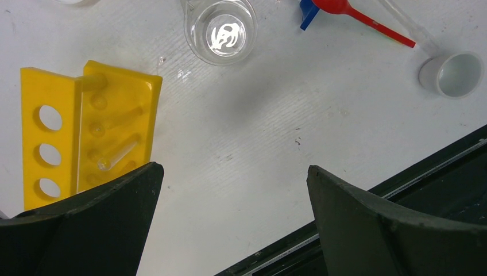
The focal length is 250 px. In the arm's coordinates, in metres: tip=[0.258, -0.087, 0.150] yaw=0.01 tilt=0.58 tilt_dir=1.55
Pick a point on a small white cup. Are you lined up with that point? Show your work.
Small white cup: pixel (452, 73)
Going straight down, the gripper lands at: (236, 118)
Error right in the picture ≈ 0.227 m
Error up in the picture ≈ 0.052 m
Picture right, in the arm's axes = (cos(yaw), sin(yaw)) = (cos(0.01), sin(0.01)) = (1.000, 0.010)
Picture up, in the arm's axes = (-sin(yaw), cos(yaw)) = (-0.010, 1.000)
Move = error right * picture right + error up * picture up = 0.227 * (1.000, 0.010) + 0.052 * (-0.010, 1.000) = (0.226, 0.054) m
New position = tip + move = (0.258, -0.087) + (0.226, 0.054) = (0.484, -0.033) m
Distance to move = sqrt(0.226^2 + 0.054^2) = 0.232 m
Lined up (within 0.02 m)? 0.232 >= 0.02, so no
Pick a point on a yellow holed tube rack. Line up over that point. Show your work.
Yellow holed tube rack: pixel (104, 102)
Going straight down, the gripper lands at: (236, 118)
Error right in the picture ≈ -0.140 m
Error up in the picture ≈ 0.022 m
Picture right, in the arm's axes = (cos(yaw), sin(yaw)) = (cos(0.01), sin(0.01)) = (1.000, 0.010)
Picture up, in the arm's axes = (-sin(yaw), cos(yaw)) = (-0.010, 1.000)
Move = error right * picture right + error up * picture up = -0.140 * (1.000, 0.010) + 0.022 * (-0.010, 1.000) = (-0.140, 0.021) m
New position = tip + move = (0.258, -0.087) + (-0.140, 0.021) = (0.118, -0.066) m
Distance to move = sqrt((-0.140)^2 + 0.021^2) = 0.142 m
Lined up to begin with (within 0.02 m)? 0.142 >= 0.02, so no
